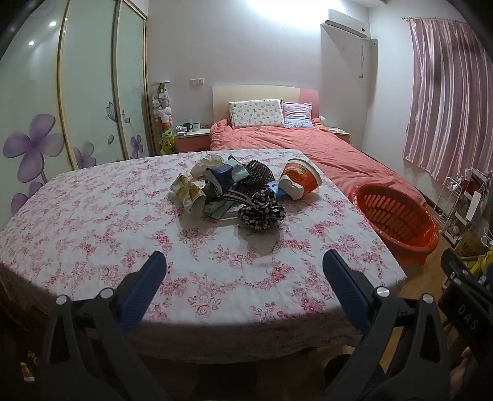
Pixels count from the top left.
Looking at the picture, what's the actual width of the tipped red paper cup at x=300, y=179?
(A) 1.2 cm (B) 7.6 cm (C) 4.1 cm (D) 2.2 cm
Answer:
B
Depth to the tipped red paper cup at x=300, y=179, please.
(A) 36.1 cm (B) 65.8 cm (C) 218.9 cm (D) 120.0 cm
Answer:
A
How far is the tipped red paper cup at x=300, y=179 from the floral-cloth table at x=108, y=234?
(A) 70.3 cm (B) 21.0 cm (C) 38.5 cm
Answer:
C
